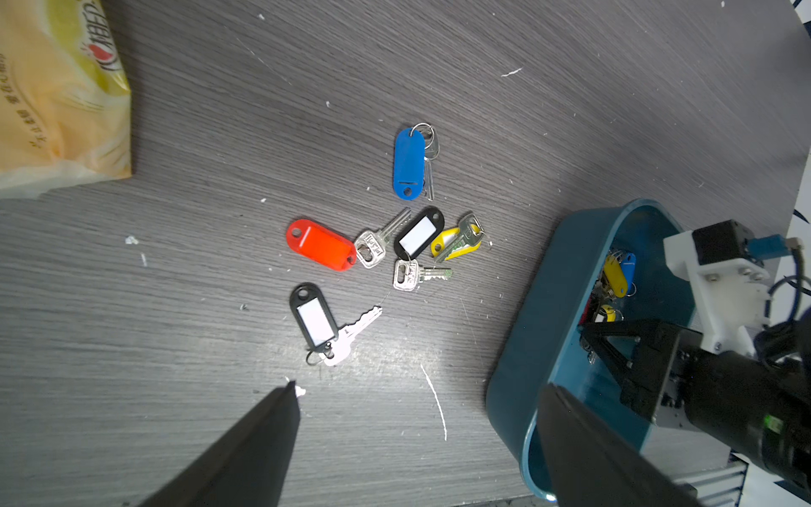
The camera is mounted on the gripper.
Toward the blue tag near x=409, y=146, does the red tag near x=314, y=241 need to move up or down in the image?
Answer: Up
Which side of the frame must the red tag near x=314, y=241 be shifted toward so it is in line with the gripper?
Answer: Right
